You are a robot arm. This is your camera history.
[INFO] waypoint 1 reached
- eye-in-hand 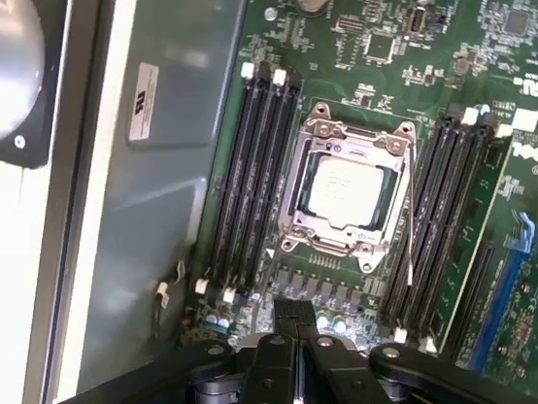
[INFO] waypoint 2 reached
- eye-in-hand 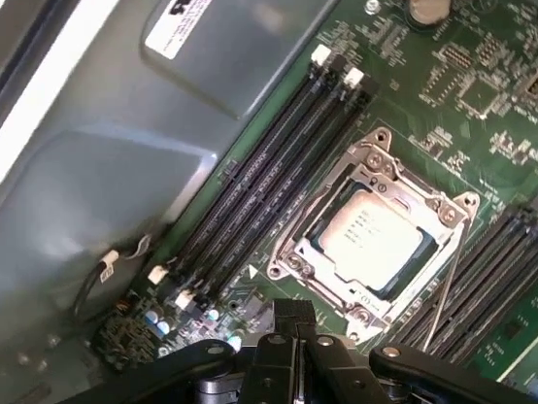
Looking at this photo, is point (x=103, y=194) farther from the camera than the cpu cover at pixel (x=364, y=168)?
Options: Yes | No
No
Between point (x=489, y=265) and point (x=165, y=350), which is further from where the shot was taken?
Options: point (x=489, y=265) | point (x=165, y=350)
point (x=165, y=350)
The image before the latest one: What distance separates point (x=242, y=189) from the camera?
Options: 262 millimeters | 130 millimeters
262 millimeters
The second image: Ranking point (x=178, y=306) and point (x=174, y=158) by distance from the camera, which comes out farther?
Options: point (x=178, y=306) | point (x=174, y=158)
point (x=178, y=306)
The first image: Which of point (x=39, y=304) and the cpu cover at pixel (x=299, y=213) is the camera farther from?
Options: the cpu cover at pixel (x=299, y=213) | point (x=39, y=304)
the cpu cover at pixel (x=299, y=213)
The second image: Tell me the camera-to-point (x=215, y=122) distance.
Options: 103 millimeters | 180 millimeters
180 millimeters
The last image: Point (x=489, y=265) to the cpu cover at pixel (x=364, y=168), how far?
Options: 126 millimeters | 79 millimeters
79 millimeters
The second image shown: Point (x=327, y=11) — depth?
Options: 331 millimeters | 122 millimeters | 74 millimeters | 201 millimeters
201 millimeters
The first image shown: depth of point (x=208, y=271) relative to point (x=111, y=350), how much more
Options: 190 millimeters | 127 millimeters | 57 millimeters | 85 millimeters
85 millimeters
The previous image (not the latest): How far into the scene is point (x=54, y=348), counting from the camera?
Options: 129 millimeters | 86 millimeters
129 millimeters
